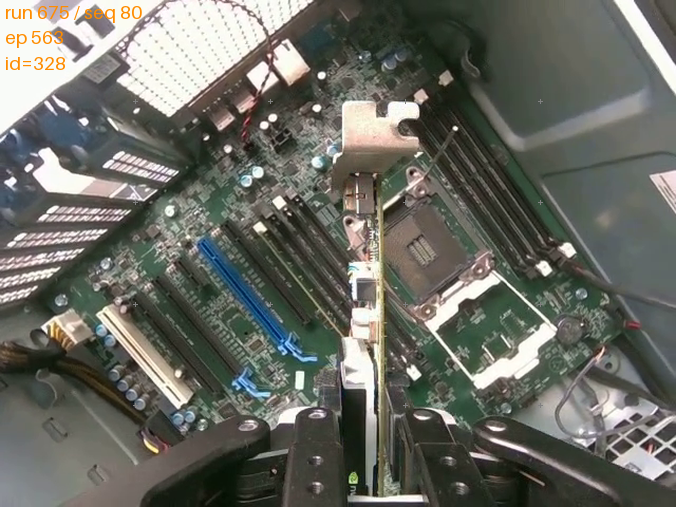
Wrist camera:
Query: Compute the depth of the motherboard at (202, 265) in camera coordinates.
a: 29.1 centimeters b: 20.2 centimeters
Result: a
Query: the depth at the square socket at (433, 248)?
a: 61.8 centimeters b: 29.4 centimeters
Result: b
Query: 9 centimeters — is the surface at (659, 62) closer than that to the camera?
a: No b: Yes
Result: a
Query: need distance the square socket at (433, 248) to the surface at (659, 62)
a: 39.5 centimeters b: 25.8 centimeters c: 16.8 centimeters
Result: c
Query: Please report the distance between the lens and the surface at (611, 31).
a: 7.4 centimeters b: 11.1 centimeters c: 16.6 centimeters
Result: c
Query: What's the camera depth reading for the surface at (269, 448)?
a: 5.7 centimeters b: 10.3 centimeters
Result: b
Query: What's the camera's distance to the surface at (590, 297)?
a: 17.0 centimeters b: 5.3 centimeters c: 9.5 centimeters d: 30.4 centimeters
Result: d
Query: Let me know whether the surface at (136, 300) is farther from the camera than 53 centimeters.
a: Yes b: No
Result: b
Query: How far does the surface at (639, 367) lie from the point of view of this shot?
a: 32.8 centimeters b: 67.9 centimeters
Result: a
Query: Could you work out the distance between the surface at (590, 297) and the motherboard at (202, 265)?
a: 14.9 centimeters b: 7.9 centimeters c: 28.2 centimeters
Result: c
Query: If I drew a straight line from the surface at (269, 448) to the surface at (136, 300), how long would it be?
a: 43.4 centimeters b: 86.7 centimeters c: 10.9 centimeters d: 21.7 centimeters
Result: d
